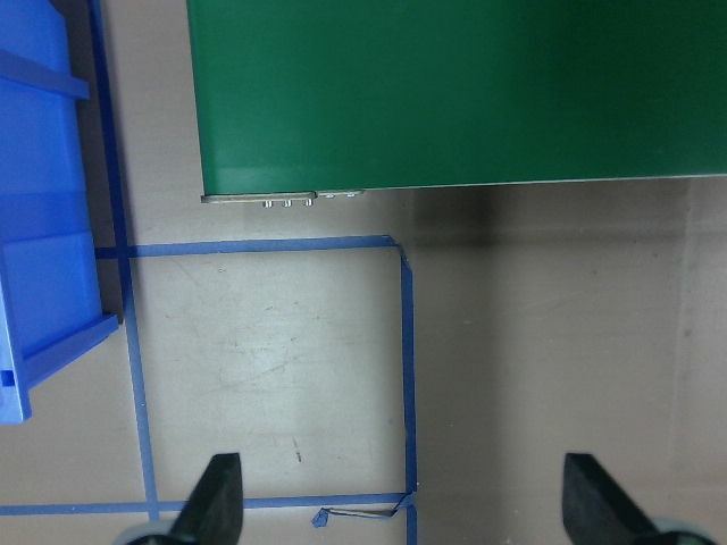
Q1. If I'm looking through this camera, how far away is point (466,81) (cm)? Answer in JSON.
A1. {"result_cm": 36}

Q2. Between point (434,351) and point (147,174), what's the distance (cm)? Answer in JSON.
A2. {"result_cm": 28}

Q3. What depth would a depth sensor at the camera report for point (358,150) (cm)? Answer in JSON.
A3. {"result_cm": 36}

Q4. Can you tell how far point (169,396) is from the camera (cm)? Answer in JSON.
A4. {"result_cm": 47}

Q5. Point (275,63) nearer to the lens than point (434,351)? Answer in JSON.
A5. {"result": true}

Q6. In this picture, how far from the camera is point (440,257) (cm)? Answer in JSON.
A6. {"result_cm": 45}

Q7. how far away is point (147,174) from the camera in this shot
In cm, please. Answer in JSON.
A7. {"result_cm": 43}

